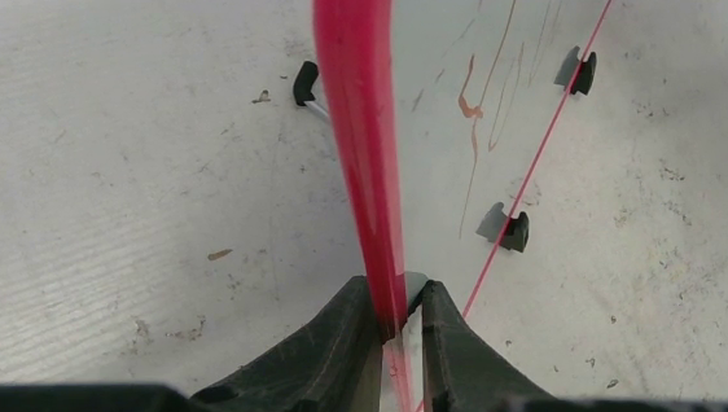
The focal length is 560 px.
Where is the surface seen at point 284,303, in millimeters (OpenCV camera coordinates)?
(-42, 53, 304)

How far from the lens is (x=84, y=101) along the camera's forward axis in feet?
0.957

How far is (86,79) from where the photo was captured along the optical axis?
11.59 inches

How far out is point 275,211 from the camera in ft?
1.029

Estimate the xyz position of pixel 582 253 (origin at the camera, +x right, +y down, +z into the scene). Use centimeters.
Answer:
(15.6, 3.4, 38.7)

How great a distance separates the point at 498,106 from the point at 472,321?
6.02 inches

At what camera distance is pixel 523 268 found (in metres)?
0.366

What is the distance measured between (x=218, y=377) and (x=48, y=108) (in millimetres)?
154

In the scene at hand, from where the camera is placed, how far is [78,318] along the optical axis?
269 mm

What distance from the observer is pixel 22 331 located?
0.260 metres

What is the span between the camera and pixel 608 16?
1.485ft

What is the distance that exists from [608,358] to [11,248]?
1.178 feet

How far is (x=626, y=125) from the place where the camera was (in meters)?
0.432

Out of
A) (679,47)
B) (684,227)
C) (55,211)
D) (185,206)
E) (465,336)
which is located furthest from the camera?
(679,47)

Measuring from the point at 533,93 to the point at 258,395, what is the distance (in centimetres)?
37.3

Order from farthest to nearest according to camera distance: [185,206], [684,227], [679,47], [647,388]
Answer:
[679,47] → [684,227] → [647,388] → [185,206]

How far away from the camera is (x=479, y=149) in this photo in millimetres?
377

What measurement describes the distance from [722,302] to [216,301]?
0.397 meters

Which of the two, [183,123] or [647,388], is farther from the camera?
[647,388]

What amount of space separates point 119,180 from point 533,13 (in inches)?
12.37

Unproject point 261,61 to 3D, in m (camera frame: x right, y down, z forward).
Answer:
(-0.058, -0.082, 0.331)

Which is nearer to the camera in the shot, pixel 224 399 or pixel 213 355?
pixel 224 399

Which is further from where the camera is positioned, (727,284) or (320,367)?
(727,284)
